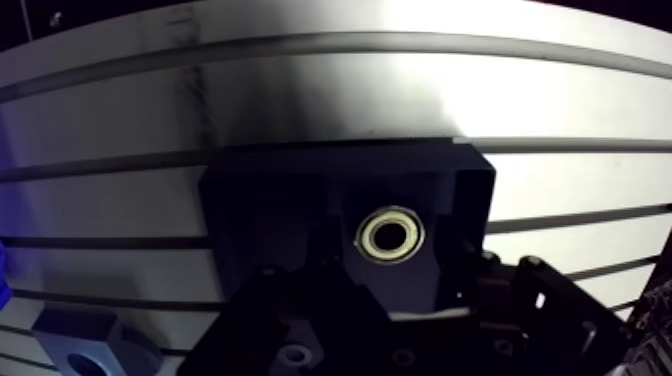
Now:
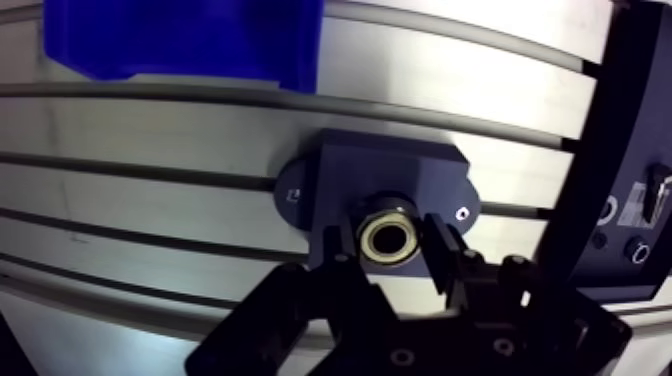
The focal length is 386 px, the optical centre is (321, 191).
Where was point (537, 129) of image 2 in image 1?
[171, 301]
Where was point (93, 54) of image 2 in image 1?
out of view
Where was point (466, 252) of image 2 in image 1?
on the gripper
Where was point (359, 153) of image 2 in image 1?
[47, 334]
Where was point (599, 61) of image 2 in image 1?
[202, 234]
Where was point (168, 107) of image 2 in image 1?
out of view
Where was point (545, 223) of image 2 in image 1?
hidden
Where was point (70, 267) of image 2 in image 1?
out of view
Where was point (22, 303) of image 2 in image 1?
out of view
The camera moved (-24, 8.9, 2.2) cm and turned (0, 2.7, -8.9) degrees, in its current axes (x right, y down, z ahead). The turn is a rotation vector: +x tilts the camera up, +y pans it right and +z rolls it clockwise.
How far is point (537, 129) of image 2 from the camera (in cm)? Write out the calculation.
Same point in image 1: (171, 301)
Lens distortion: too large to triangulate
Depth ≈ 19.6 cm
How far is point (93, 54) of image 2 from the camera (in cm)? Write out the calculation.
Same point in image 1: out of view, so can't triangulate
Depth ≈ 13.1 cm
